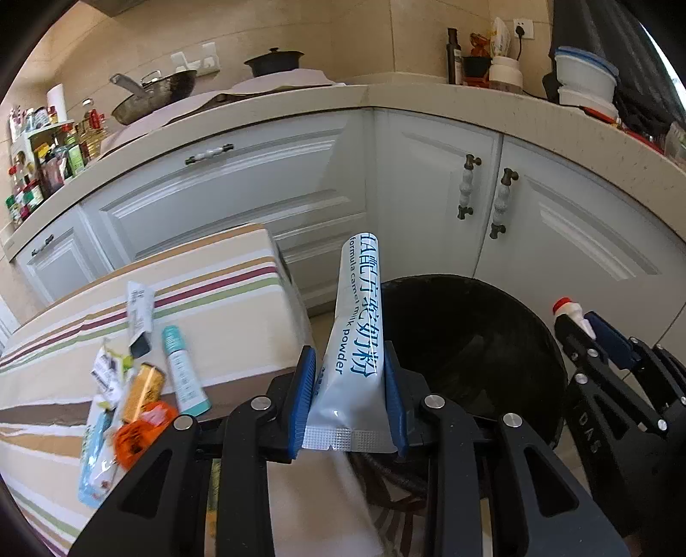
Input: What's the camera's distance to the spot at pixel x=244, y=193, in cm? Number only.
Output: 58.1
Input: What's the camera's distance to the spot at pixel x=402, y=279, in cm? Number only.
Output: 32.6
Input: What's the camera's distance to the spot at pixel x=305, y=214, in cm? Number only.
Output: 68.7
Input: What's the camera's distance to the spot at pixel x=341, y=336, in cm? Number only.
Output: 10.9
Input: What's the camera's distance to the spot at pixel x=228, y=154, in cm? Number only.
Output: 50.2
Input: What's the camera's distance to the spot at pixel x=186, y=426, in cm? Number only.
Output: 6.3
